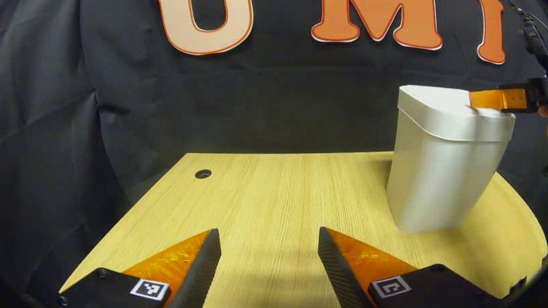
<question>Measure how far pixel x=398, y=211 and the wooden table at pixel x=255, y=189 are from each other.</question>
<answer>Best guess: 361 mm.</answer>
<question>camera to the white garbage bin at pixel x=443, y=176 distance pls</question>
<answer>Roughly 278 mm.</answer>
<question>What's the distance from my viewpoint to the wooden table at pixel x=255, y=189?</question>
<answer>Roughly 568 mm.</answer>
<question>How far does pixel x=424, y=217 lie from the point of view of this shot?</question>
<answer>I'd estimate 334 mm.</answer>
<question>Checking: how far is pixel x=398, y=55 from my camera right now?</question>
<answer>Around 437 mm.</answer>
